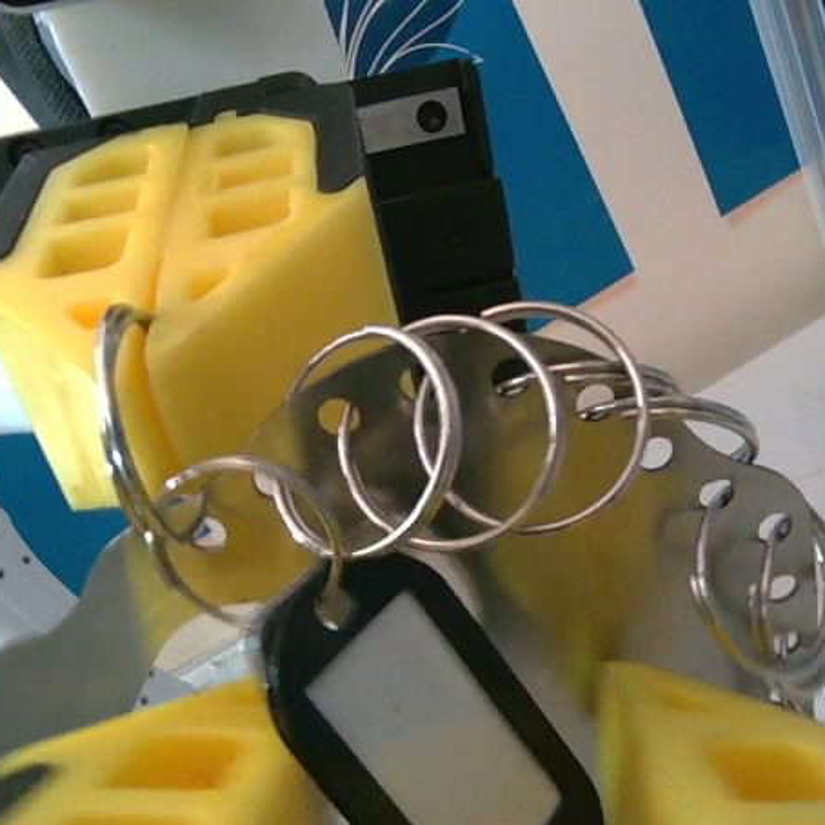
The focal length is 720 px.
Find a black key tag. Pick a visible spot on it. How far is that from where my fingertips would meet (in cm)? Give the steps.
Where the fingertips would meet: pixel (475, 691), depth ~ 9.4 cm
Black key tag: pixel (402, 709), depth ~ 7.4 cm
Forward = object depth - fingertip depth = 7.4 - 9.4 = -2.0 cm
Right of the fingertips ~ -0.8 cm
Down from the fingertips ~ -0.5 cm
Straight-line distance = sqrt(forward**2 + right**2 + down**2) = sqrt((-2.0)**2 + (-0.8)**2 + (-0.5)**2) = 2.2 cm
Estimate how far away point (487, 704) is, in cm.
7.8
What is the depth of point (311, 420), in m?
0.079
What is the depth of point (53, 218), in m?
0.093
